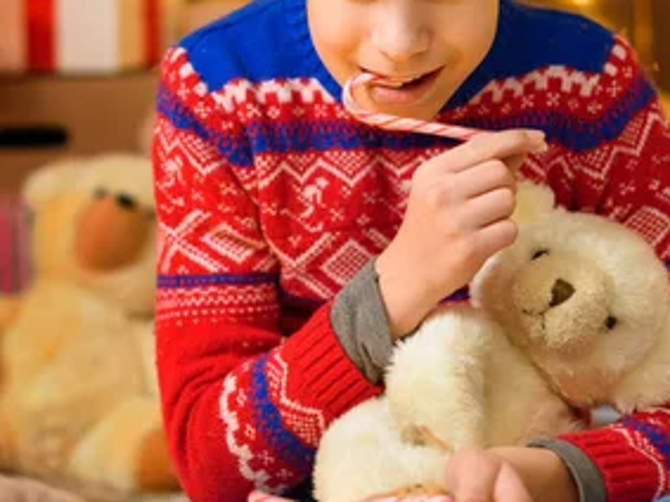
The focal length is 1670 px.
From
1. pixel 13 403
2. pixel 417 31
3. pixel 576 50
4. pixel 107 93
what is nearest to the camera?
pixel 417 31

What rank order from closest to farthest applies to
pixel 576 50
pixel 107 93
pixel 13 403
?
pixel 576 50
pixel 13 403
pixel 107 93

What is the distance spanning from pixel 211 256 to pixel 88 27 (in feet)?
5.01

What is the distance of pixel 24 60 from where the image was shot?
2772 mm

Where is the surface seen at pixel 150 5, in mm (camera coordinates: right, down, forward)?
(-313, -415, 2806)

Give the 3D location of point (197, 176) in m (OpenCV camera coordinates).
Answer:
(-0.11, -0.06, 1.32)

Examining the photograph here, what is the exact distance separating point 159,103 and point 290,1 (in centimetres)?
14

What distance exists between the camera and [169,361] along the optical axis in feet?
4.25

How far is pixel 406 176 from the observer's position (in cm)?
132

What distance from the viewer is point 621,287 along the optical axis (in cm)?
114

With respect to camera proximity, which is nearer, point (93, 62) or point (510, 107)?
point (510, 107)

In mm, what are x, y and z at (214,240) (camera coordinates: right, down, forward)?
(-95, -8, 1312)

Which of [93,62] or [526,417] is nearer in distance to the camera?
[526,417]

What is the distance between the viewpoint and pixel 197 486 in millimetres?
1274

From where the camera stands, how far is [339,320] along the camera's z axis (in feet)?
3.84

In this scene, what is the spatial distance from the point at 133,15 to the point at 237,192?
152 centimetres

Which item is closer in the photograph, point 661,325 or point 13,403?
point 661,325

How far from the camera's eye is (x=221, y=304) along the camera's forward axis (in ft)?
4.28

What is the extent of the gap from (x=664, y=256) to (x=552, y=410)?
183 mm

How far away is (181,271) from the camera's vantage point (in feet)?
4.31

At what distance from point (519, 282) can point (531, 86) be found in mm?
237

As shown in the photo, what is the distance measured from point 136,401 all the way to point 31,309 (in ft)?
0.71

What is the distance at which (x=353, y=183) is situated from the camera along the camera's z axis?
4.29 ft
